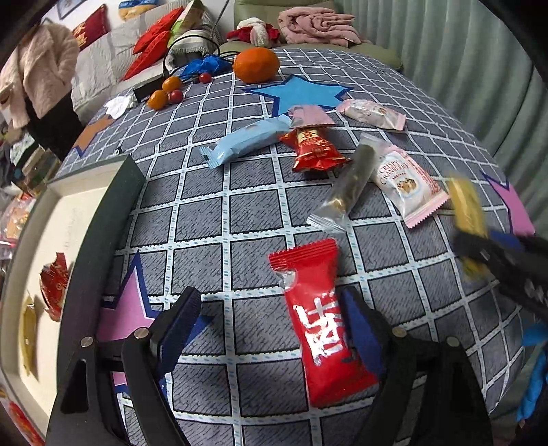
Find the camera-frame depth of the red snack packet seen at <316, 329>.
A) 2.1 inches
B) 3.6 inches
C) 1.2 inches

B)

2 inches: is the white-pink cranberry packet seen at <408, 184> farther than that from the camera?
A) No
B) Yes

B)

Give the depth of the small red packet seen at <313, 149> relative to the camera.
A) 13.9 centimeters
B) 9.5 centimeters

A)

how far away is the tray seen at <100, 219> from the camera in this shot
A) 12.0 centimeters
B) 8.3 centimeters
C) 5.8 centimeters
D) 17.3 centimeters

A)

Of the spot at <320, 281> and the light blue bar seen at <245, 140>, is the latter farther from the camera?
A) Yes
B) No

A)

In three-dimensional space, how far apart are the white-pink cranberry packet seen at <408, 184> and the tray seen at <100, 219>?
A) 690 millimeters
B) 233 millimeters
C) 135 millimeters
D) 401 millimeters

B)

